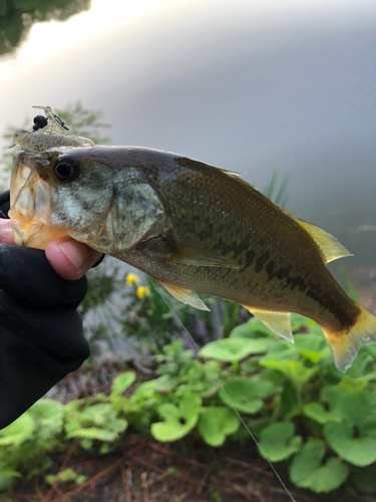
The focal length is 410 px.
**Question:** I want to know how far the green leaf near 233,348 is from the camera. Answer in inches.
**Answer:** 27.5 inches.

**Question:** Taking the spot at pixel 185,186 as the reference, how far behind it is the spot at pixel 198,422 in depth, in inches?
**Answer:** 12.8 inches.

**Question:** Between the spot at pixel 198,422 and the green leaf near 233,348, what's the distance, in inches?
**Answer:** 5.6 inches.

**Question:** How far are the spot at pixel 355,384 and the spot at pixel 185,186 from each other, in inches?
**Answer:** 16.4 inches.

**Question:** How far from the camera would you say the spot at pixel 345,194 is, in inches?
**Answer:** 35.0 inches.

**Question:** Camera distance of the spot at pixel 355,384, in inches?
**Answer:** 23.7 inches.

